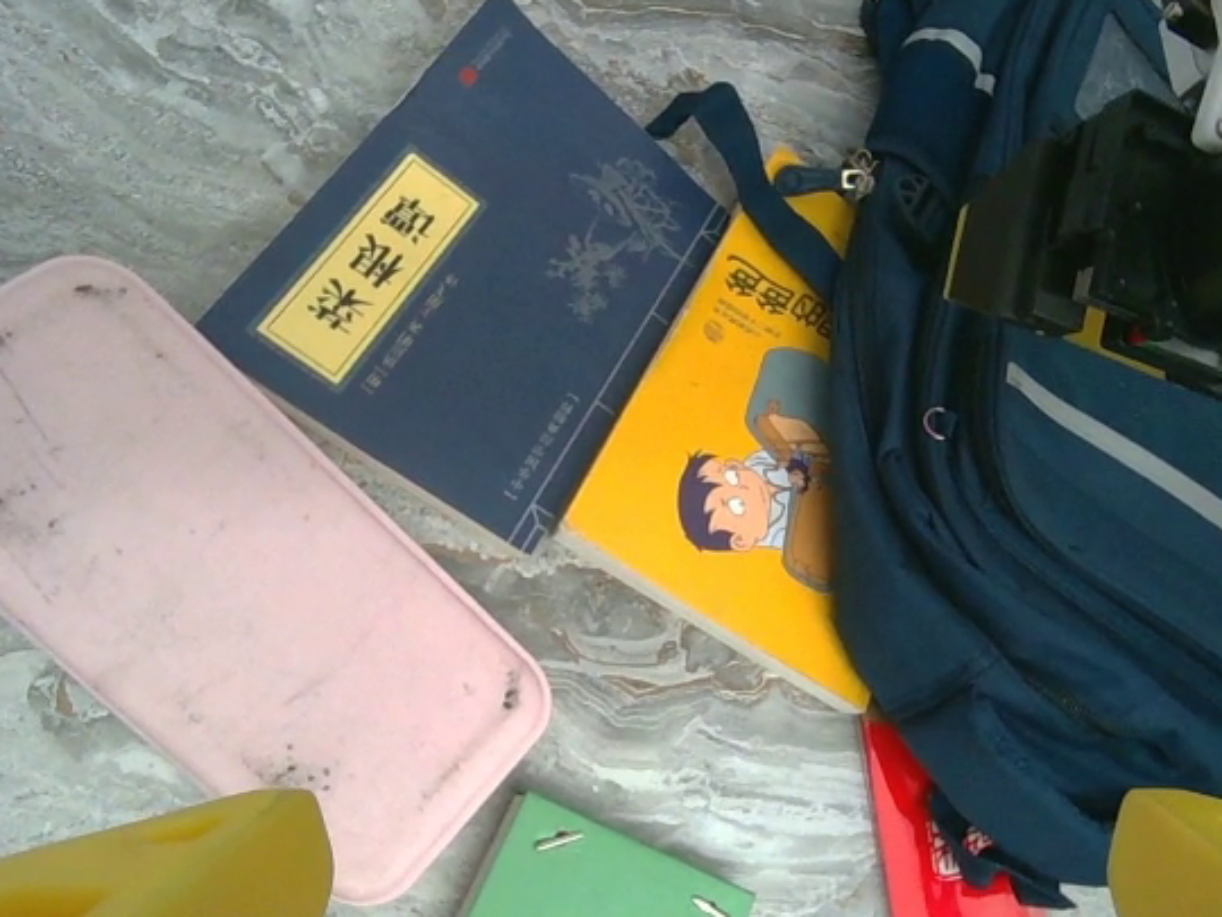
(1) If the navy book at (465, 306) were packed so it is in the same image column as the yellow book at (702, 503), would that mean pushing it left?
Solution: no
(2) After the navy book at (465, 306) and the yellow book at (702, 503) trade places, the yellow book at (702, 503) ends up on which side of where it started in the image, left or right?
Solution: left
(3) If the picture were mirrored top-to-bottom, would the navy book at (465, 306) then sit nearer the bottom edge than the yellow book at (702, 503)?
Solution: yes
